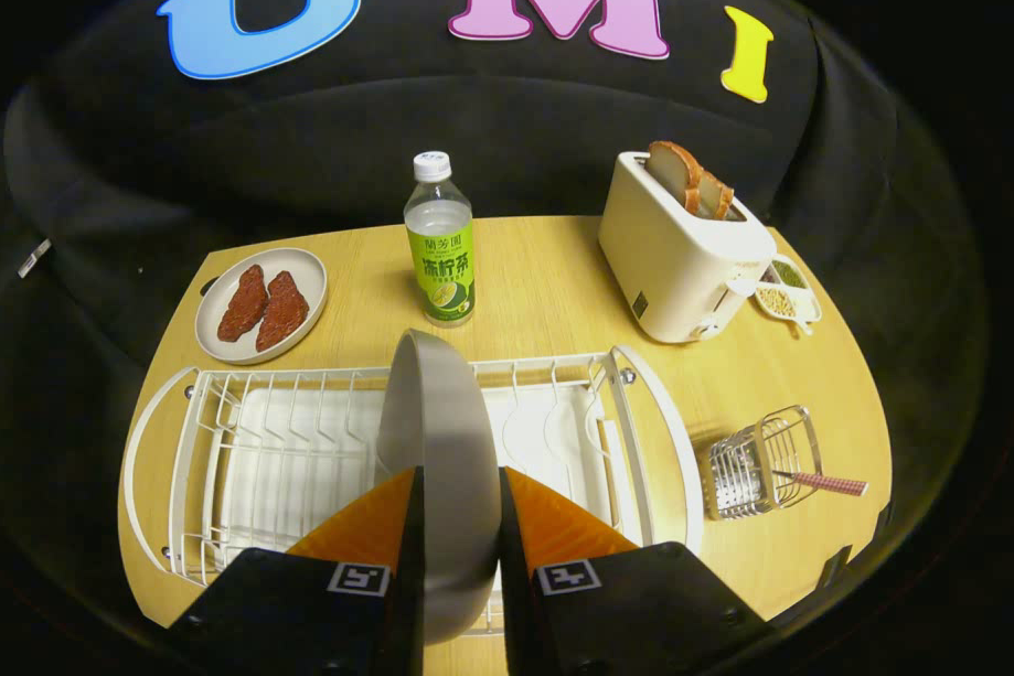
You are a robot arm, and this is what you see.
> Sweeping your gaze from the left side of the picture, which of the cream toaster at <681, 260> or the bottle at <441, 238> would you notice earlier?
the bottle
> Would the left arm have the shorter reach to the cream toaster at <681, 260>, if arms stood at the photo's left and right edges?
no
